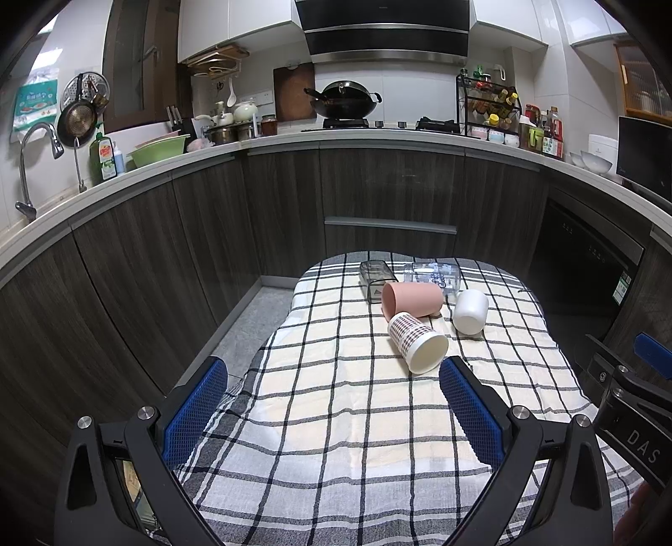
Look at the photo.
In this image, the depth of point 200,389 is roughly 0.082m.
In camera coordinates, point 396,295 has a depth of 0.437m.
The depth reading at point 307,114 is 1.331m.
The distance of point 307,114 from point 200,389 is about 1.665m.
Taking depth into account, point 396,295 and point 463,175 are 0.745m apart.
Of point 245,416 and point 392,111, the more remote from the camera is point 392,111.
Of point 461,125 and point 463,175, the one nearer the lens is point 463,175.
